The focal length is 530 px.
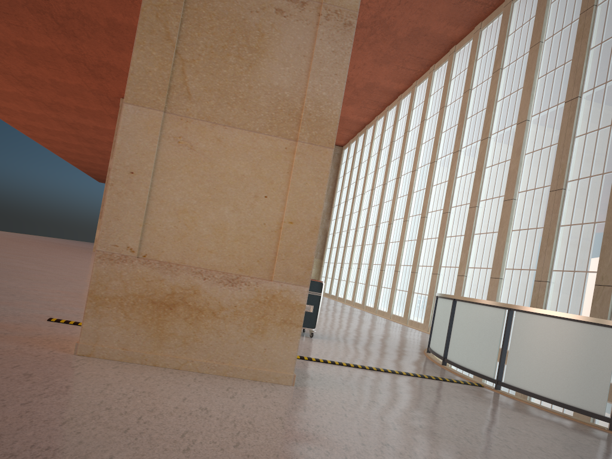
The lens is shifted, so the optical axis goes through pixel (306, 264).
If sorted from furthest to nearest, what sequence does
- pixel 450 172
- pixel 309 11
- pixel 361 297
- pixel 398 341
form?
pixel 361 297
pixel 450 172
pixel 398 341
pixel 309 11

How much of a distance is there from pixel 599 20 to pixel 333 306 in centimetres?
1982

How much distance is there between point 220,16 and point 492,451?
6756mm

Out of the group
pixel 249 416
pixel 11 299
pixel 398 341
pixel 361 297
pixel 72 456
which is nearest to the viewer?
pixel 72 456

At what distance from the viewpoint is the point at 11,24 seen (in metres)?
42.7

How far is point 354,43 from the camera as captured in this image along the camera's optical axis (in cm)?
3517

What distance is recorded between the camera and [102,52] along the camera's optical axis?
45528mm

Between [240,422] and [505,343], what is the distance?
6.99m

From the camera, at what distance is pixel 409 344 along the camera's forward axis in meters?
17.0

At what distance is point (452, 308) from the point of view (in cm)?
1305

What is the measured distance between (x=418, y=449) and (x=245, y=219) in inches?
152

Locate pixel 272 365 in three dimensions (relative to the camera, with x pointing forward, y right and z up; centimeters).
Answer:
(767, -49, -147)

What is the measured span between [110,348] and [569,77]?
797 inches

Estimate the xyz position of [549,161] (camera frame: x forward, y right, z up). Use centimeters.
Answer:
(2106, 970, 411)

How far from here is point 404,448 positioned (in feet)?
18.4

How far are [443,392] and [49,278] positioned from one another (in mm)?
13939

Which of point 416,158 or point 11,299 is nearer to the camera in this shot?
point 11,299

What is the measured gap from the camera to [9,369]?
594 cm

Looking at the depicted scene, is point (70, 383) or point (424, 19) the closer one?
point (70, 383)

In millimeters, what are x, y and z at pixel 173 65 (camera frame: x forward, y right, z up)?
(7426, -1859, 2790)

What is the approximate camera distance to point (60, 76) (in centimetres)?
5464

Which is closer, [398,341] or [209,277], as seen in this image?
[209,277]

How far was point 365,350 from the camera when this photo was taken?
44.0 feet
